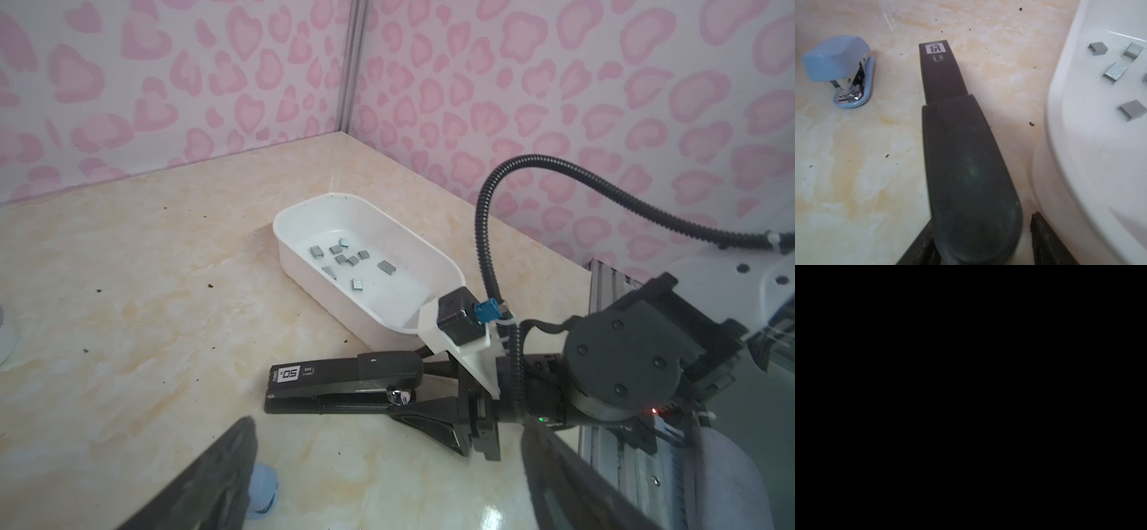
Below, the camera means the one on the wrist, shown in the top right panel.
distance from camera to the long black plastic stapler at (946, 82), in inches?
approx. 3.7 in
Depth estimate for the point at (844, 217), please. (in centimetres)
approx. 10.9 cm
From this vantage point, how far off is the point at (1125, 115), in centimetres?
approx. 12.6 cm
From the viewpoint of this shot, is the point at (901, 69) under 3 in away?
no
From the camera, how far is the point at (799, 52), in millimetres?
approx. 188 mm
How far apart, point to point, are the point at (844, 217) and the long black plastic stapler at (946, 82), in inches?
approx. 3.9 in
